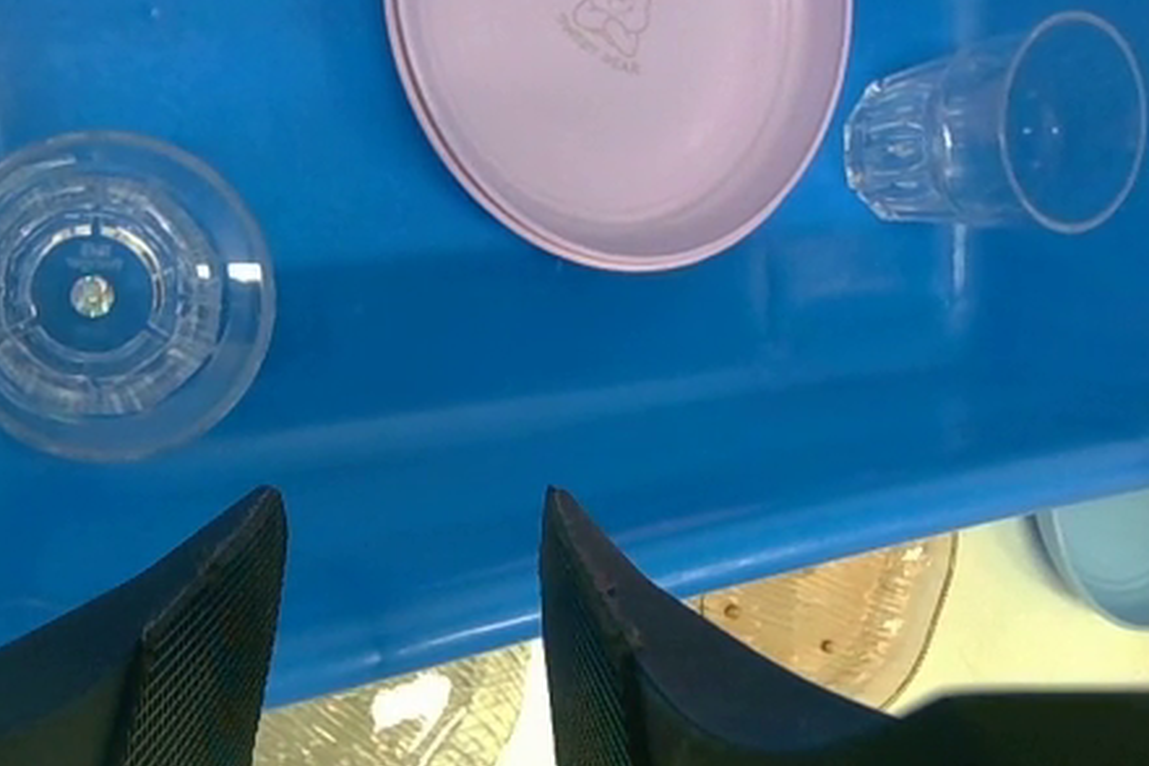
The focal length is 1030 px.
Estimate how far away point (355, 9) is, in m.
0.37
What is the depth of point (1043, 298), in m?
0.47
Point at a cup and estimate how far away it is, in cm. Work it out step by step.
Position in the image: (1012, 157)
Opposite edges: (995, 40), (995, 225)
Apparent size = 225 - 40 = 185 px
Actual size ≈ 7.1 cm
Distance = focal length * actual size / apparent size = 1030 * 7.1 / 185 = 39.5 cm
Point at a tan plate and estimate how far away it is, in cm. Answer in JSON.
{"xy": [850, 621], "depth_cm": 48.8}
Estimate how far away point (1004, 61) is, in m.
0.38
